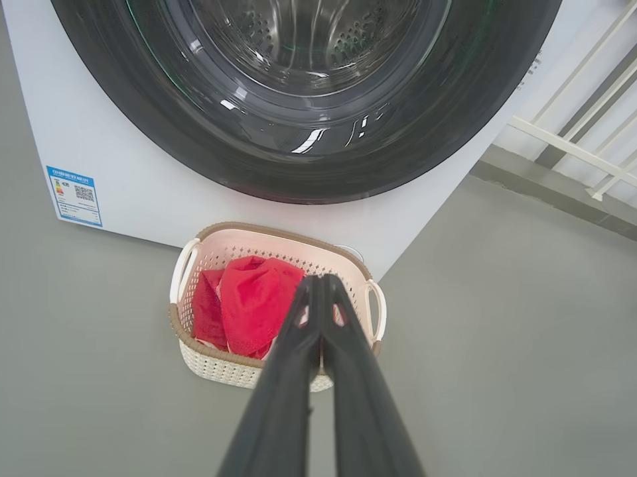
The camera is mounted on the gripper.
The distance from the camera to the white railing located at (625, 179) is 1420 millimetres.
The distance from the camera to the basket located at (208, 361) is 376 millimetres.
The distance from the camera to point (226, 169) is 408 millimetres.
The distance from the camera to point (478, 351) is 675 millimetres.
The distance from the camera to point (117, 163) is 453 millimetres.
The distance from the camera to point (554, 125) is 1342 millimetres.
